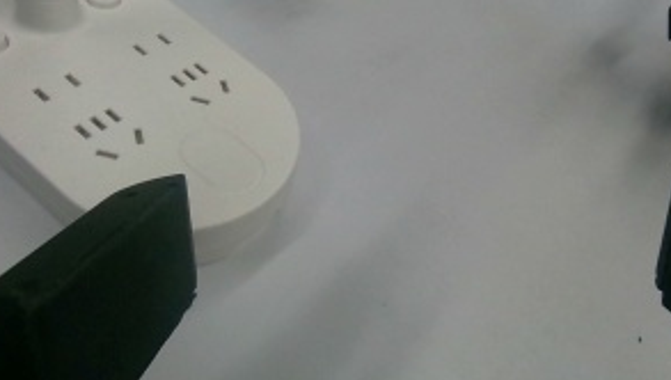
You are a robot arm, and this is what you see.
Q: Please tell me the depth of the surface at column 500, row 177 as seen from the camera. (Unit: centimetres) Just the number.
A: 27.4
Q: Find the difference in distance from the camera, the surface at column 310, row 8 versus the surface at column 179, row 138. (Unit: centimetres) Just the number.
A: 11.7
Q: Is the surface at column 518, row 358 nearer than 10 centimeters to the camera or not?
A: No
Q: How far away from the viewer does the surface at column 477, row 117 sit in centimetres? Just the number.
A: 29.7
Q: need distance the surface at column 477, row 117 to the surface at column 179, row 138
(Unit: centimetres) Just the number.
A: 17.8
